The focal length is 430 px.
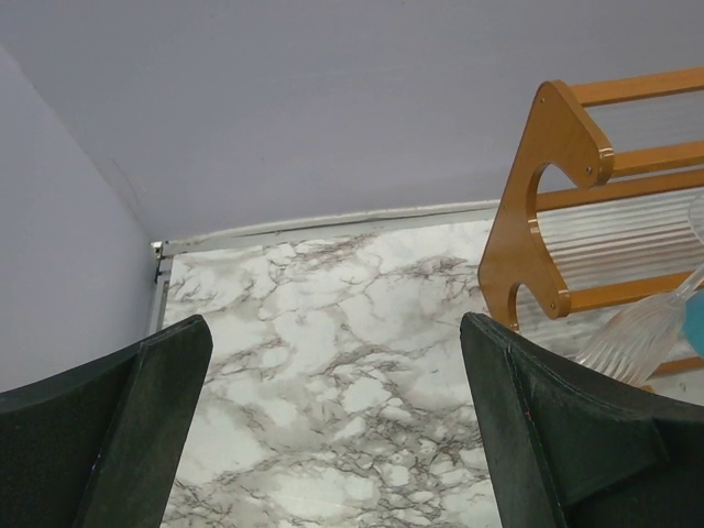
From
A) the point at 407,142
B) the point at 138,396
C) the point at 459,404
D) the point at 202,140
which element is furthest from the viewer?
the point at 407,142

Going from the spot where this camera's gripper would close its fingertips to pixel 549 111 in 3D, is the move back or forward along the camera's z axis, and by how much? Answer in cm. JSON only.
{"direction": "forward", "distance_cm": 20.8}

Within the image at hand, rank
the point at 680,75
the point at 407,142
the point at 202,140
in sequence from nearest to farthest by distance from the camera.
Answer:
the point at 680,75
the point at 202,140
the point at 407,142

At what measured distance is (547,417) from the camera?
3.39 inches

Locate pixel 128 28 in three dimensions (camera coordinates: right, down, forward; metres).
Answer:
(-0.231, -0.245, 0.432)

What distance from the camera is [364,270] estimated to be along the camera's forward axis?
24.70 inches

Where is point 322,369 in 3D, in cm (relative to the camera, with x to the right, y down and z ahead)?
(-4.2, 12.5, 54.5)

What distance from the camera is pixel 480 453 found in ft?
1.576

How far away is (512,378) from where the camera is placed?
0.343ft

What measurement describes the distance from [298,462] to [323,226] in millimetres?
350

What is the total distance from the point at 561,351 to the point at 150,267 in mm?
606

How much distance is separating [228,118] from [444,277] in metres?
0.356

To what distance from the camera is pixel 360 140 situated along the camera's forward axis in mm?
579

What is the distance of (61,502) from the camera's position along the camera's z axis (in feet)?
0.241

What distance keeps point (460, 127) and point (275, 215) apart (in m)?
0.304

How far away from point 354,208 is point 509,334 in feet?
1.898

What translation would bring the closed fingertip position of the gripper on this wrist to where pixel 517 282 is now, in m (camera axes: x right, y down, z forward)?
(0.187, -0.005, 0.330)

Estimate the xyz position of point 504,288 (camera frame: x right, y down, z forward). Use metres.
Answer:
(0.178, 0.023, 0.516)

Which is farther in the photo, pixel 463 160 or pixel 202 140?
pixel 463 160

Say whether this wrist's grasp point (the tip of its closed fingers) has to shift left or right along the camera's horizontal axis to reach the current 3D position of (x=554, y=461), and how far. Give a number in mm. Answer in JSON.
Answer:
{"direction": "right", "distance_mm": 46}

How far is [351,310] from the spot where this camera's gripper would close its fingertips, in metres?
0.443

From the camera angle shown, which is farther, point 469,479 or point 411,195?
point 411,195

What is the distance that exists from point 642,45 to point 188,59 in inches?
20.67

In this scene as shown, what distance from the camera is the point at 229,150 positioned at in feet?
1.865

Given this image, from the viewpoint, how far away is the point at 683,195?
2.207 feet

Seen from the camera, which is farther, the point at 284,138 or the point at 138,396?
the point at 284,138

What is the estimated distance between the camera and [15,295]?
1.310 feet
